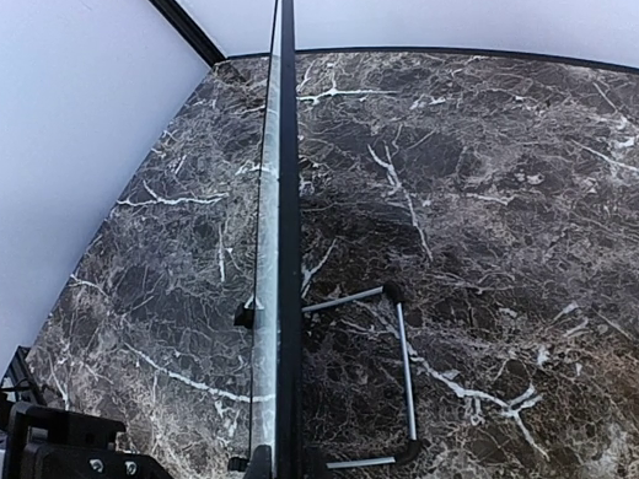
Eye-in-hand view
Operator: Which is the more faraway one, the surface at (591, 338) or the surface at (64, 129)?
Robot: the surface at (64, 129)
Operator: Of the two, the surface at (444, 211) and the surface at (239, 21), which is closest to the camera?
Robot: the surface at (444, 211)
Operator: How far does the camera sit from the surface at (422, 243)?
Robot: 38.2cm
